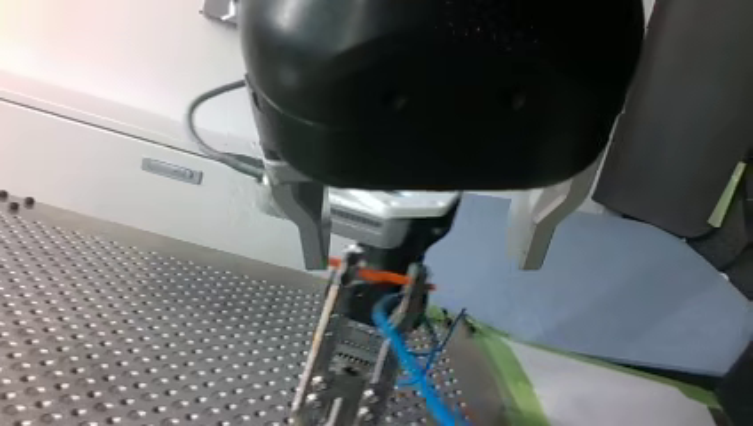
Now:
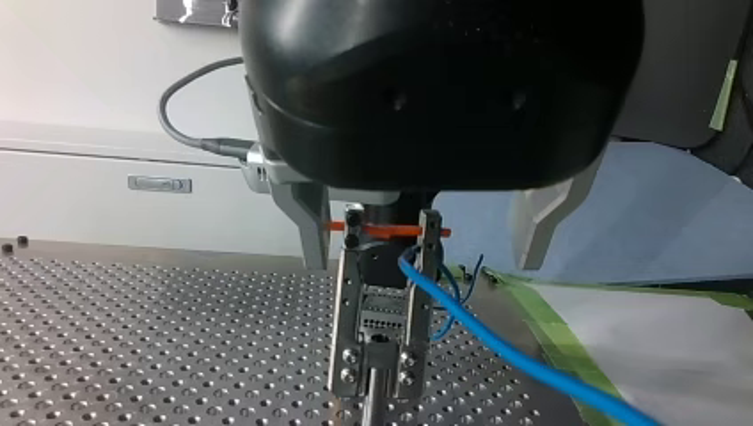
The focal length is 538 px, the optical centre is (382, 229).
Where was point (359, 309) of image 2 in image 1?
[336, 341]
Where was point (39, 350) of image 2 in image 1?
[26, 313]
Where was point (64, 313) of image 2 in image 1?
[56, 281]
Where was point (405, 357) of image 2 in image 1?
[370, 394]
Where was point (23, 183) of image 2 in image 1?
[40, 144]
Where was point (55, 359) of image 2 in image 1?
[39, 324]
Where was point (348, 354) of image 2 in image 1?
[319, 380]
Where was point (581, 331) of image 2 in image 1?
[546, 398]
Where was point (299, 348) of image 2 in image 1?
[272, 360]
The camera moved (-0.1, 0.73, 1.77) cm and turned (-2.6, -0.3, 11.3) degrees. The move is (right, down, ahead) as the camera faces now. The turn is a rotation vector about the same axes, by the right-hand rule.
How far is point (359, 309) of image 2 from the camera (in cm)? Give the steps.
Same point in image 1: (336, 341)
Lens distortion: small
With the camera's turn undone = (336, 341) rotated by (2.6, 0.3, -11.3) degrees = (359, 322)
Parallax in y = 322 - 309 = 13 px
Pixels from centre = 322 - 229 = 93 px
Depth = (focal length × move down - pixels from centre × move ahead) / parallax = (538 × 0.73 - 93 × 1.77) / 13 = (392.74 - 164.61) / 13 = 228.13 / 13 = 17.5 cm
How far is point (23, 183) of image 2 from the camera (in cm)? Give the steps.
Same point in image 1: (40, 144)
Lens distortion: small
With the camera's turn undone = (40, 144) rotated by (2.6, 0.3, -11.3) degrees = (30, 188)
Parallax in x = 30 - 23 = 7 px, too small to triangulate
Depth ≈ 101.7 cm
